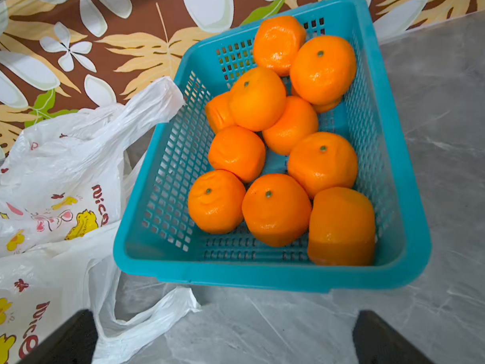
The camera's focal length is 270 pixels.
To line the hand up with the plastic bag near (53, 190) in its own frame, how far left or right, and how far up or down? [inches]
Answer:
10.4 inches left, then 4.7 inches down.
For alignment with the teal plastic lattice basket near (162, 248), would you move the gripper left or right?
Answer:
Left.
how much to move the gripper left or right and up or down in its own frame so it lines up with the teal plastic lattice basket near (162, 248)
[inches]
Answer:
2.8 inches left, then 4.6 inches down.
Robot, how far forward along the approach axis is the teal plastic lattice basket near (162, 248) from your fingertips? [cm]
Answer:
About 17.1 centimetres.
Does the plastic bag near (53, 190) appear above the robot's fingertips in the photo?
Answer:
Yes.
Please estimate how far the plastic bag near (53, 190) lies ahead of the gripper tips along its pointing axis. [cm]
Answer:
About 29.3 centimetres.
